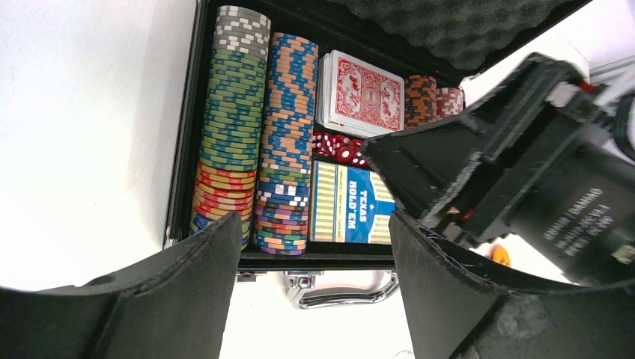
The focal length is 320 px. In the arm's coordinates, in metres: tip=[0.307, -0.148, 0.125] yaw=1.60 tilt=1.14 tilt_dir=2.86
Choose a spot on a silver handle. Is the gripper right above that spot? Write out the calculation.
Silver handle: pixel (300, 278)
Going straight down, the gripper lands at: (232, 224)
Offset right in the picture: about 0.043 m
Offset up in the picture: about -0.040 m
Picture right, in the arm's axes = (cos(yaw), sin(yaw)) = (cos(1.60), sin(1.60)) = (-0.029, 1.000)
Picture up, in the arm's axes = (-sin(yaw), cos(yaw)) = (-1.000, -0.029)
Move = offset right * picture right + offset up * picture up = 0.043 * (-0.029, 1.000) + (-0.040) * (-1.000, -0.029) = (0.039, 0.044) m
Goal = tip + move = (0.307, -0.148) + (0.039, 0.044) = (0.346, -0.104) m
Length of the move = sqrt(0.039^2 + 0.044^2) = 0.059 m
Lined up (within 0.02 m)? 0.059 >= 0.02, so no
